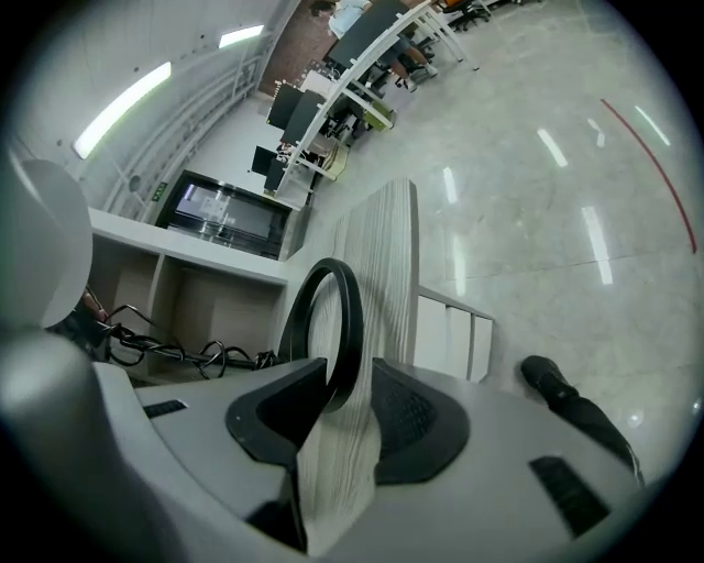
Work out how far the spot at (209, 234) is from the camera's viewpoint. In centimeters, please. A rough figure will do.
About 235 cm from the camera.

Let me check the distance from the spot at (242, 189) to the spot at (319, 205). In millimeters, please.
Just about 1542 mm.

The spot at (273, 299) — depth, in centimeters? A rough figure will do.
46 cm from the camera.

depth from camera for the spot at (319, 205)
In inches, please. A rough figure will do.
It's about 107 in away.

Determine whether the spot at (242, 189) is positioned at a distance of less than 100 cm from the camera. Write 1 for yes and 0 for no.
0

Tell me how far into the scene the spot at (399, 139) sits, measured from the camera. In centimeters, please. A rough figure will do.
The camera is 130 cm from the spot at (399, 139).

